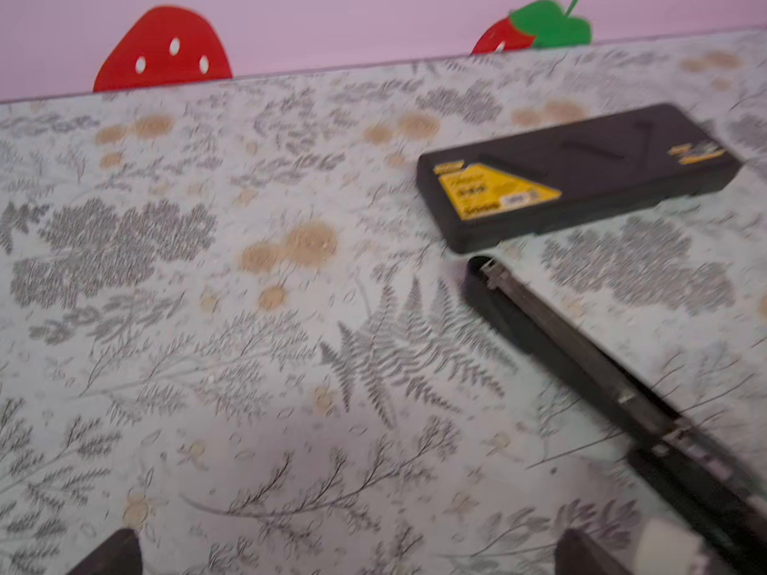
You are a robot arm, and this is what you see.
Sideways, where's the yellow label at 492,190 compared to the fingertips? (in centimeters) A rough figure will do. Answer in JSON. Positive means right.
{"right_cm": 11}
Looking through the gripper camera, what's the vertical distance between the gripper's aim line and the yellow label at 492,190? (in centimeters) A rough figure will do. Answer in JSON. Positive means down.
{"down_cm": -2}
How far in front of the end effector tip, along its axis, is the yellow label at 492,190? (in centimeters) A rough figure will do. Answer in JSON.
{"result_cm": 26}
